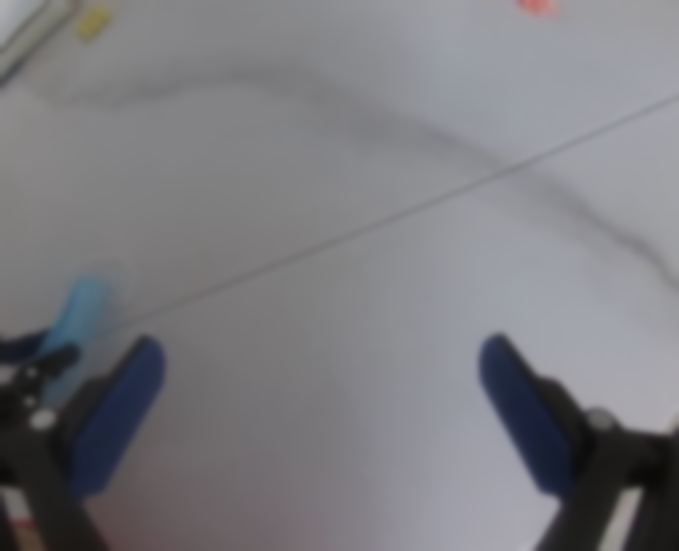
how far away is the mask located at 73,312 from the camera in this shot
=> About 236mm.
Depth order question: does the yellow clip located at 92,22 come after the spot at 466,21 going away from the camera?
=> Yes.
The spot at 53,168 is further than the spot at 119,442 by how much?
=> About 236mm.
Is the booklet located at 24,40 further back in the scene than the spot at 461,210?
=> Yes.
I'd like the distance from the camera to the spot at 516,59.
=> About 255mm.
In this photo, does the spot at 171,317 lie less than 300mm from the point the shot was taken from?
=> Yes.
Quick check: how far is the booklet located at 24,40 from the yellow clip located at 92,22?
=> About 192mm.
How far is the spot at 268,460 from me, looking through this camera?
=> About 217mm.
